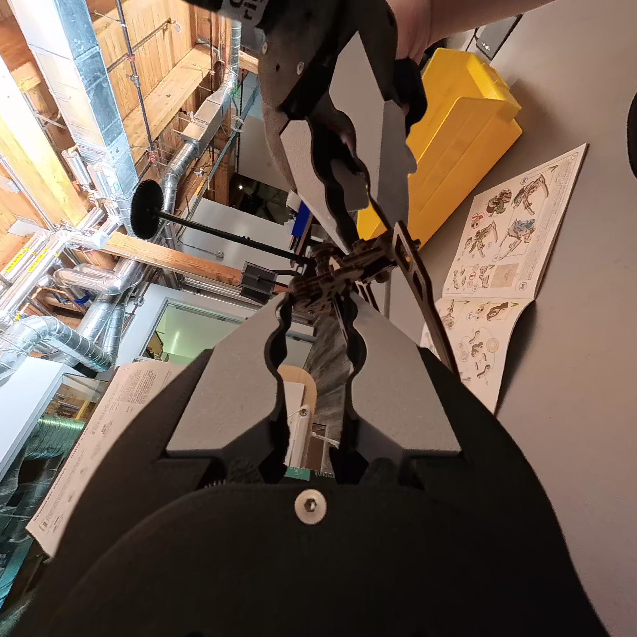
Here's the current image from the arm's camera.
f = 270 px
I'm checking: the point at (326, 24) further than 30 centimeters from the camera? nope
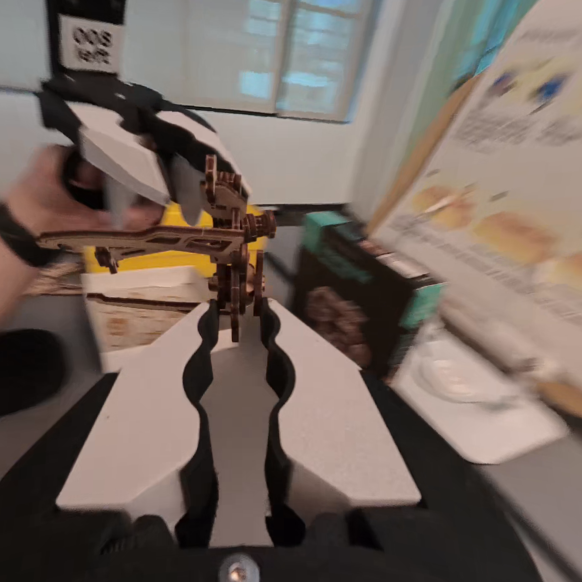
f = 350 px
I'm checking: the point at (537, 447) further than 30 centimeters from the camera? yep
